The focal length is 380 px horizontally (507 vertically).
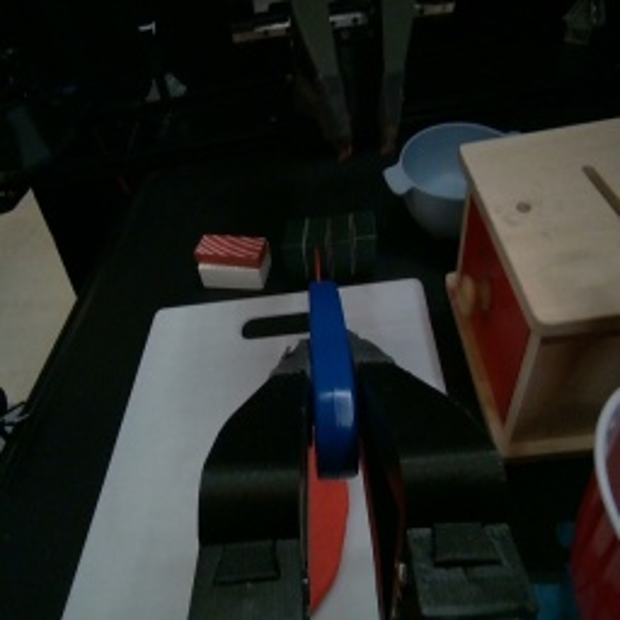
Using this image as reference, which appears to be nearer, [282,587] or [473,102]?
[282,587]

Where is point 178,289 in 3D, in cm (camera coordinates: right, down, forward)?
(-14.6, -2.4, 41.9)

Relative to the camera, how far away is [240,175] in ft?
1.772

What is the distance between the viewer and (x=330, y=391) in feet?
0.344

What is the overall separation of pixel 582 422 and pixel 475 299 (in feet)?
0.298

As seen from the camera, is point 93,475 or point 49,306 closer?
point 93,475

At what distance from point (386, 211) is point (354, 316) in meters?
0.132

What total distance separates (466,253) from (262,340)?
185mm

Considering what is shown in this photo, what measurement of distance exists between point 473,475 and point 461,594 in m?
0.016

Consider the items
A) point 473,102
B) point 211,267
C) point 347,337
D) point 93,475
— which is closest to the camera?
point 347,337

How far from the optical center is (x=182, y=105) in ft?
2.063

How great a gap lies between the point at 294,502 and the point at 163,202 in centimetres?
52.3

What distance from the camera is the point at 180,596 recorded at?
245 mm

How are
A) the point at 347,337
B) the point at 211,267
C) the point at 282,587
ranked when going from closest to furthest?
the point at 282,587 → the point at 347,337 → the point at 211,267

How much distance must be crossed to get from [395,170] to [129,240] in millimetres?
339

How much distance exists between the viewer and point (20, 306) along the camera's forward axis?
5.016 feet

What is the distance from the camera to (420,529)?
7.3 centimetres

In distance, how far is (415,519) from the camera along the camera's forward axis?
7.3cm

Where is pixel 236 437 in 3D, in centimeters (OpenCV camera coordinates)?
(-1.6, 1.9, 8.4)

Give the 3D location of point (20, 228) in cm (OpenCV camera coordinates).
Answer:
(-144.4, -33.6, 188.2)

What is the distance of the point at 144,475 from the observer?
29.7 cm

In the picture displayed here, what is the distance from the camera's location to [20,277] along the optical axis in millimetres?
1644

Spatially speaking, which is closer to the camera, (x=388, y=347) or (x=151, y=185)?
(x=388, y=347)
